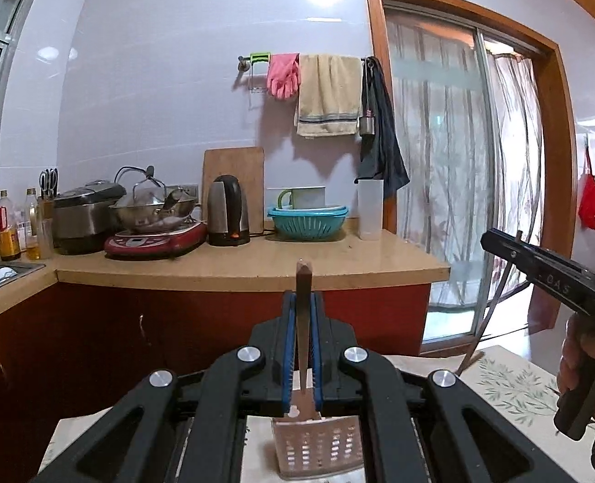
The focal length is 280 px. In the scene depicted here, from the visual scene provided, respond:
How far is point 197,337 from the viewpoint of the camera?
0.68 meters

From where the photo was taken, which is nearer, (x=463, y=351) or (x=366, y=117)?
(x=366, y=117)

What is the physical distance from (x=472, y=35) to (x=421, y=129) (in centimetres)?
82.8

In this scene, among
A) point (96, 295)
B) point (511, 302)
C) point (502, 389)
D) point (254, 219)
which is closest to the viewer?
point (502, 389)

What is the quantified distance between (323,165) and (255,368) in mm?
1140

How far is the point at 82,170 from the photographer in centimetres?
110.7

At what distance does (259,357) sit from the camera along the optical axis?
7.6 centimetres

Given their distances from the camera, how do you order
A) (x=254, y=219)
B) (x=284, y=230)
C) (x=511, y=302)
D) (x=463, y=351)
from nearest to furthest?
(x=284, y=230) < (x=254, y=219) < (x=463, y=351) < (x=511, y=302)

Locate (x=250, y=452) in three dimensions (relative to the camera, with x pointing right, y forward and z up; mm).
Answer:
(-76, 350, -334)

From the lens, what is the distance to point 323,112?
1.02 meters

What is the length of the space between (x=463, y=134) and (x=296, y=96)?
997mm

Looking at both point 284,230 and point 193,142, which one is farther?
point 193,142

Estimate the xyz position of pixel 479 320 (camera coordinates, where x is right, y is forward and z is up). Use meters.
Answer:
(1.135, 1.452, -0.506)

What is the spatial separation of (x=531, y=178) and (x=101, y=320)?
7.831 ft

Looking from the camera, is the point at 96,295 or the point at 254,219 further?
the point at 254,219

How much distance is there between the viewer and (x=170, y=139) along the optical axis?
1.10 metres

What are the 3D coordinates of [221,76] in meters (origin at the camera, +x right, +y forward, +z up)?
(-0.336, 1.054, 0.720)

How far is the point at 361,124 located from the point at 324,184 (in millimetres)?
297

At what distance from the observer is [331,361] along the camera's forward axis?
7.8 cm

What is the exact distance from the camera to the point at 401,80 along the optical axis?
1.29 metres

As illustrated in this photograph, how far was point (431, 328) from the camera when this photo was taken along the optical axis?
60.11 inches

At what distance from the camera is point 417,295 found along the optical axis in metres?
0.67

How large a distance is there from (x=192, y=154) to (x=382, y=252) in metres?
0.87
